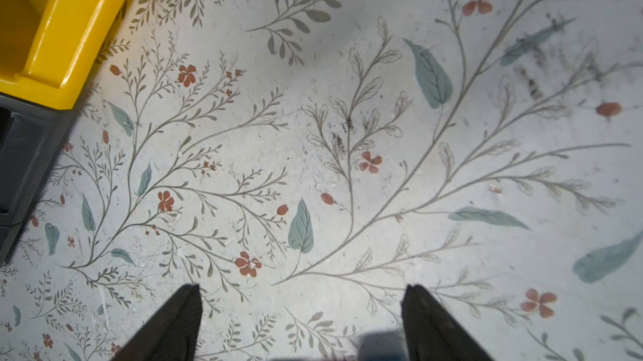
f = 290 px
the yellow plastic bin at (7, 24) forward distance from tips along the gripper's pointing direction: 141mm
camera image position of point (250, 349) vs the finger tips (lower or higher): lower
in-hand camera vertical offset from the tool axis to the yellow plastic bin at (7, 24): 66mm up
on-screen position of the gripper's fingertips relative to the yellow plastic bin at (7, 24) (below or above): below
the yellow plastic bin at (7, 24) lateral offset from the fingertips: 202mm left
